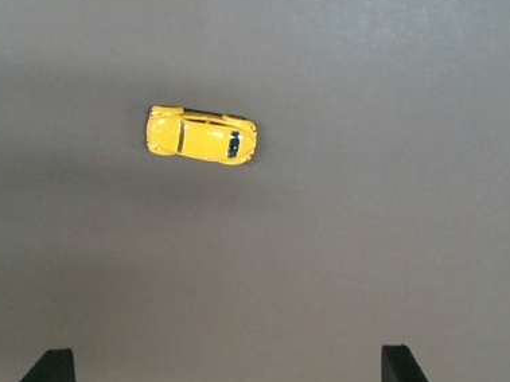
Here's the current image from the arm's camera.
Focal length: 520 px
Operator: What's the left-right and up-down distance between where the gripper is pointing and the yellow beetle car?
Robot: 4.3 centimetres to the left / 4.9 centimetres up
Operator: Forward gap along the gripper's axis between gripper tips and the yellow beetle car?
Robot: approximately 32.3 centimetres
